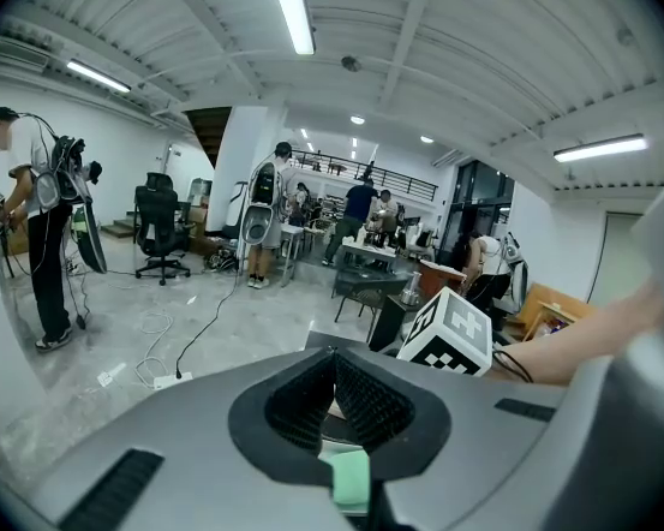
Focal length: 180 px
Is point x=277, y=124 more distant from the camera than 0.93 m? Reply YES or NO. Answer: YES
Which has the larger distance to the camera, point x=405, y=281 or point x=357, y=113? Answer: point x=357, y=113
How far into the scene is point x=269, y=216, counting from the camera, in metres? Just the number. Answer: 1.88
Where along the depth axis is point x=387, y=335, counting from the camera, in metres? Just the number. Answer: 0.33
